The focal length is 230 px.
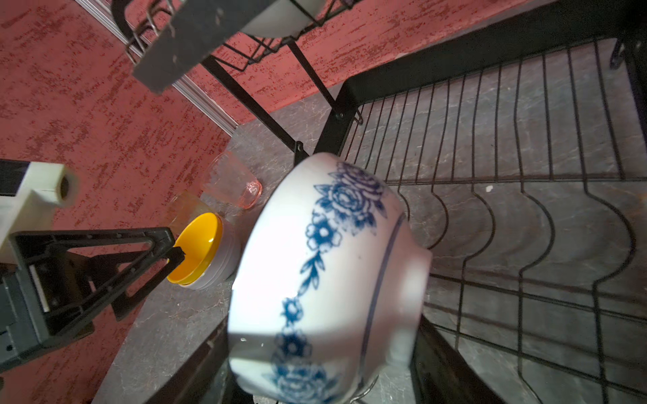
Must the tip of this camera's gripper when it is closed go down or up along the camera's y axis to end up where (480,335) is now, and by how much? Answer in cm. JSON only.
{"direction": "down", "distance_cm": 5.1}

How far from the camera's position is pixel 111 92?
0.545 meters

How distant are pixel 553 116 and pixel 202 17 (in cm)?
30.1

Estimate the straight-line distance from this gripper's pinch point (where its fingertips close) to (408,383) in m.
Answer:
0.155

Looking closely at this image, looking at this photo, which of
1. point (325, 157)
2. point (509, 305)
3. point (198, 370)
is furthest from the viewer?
point (509, 305)

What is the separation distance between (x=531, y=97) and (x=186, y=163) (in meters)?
0.750

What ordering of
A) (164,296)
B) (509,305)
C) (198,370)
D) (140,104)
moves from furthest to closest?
(140,104)
(164,296)
(509,305)
(198,370)

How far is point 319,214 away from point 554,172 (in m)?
0.237

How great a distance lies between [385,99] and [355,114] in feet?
0.165

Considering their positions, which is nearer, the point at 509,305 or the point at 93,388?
the point at 509,305

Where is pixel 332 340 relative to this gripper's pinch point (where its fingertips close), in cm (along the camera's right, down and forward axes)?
(0.5, -0.9, -2.5)

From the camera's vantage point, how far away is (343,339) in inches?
2.76

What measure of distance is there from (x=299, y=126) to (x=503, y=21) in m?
0.366

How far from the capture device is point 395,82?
1.060ft

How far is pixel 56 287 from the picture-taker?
0.139 meters

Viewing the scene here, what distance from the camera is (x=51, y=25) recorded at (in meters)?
0.474

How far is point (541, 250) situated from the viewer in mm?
177

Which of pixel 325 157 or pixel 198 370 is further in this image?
pixel 325 157

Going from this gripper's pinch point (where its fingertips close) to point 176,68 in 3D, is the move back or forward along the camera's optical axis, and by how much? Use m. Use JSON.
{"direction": "forward", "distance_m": 0.029}

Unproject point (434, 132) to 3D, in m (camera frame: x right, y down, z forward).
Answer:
(0.137, -0.071, 0.273)

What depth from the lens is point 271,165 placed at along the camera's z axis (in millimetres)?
501

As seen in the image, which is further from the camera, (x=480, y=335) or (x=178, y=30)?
(x=480, y=335)

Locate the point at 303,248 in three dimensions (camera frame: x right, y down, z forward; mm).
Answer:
(-5, 16, 74)

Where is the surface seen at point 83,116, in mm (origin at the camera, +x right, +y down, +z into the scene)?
(-525, -165, 505)

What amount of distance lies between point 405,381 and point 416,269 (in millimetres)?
167

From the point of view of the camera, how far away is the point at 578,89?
0.681 feet

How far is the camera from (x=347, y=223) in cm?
7.9
